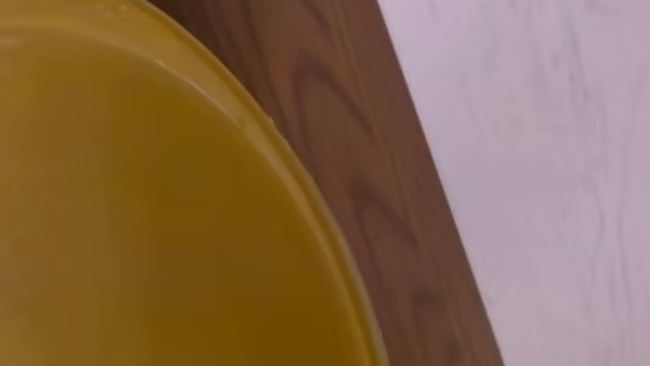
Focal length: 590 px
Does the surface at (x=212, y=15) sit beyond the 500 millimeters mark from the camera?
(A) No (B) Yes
(A) No

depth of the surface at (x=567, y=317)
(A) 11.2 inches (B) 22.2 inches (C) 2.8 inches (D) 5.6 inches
(B) 22.2 inches

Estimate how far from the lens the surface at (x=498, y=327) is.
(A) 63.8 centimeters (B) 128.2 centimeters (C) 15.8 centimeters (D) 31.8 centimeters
(A) 63.8 centimeters

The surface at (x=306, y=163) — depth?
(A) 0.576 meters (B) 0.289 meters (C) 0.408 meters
(C) 0.408 meters

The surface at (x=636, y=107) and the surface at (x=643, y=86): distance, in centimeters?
1.8 centimeters

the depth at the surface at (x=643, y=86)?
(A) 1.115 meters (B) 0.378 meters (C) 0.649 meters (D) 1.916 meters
(B) 0.378 meters

